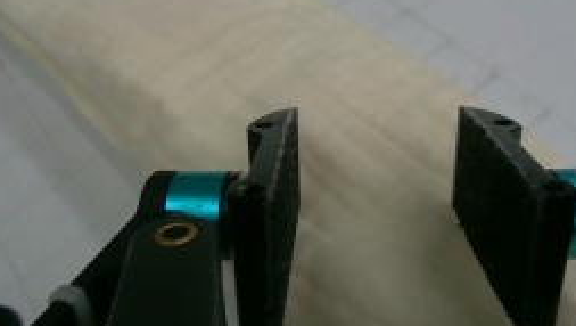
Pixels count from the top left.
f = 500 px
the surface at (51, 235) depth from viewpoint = 14 centimeters
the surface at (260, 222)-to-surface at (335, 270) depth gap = 3 centimeters
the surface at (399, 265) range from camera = 10 centimeters
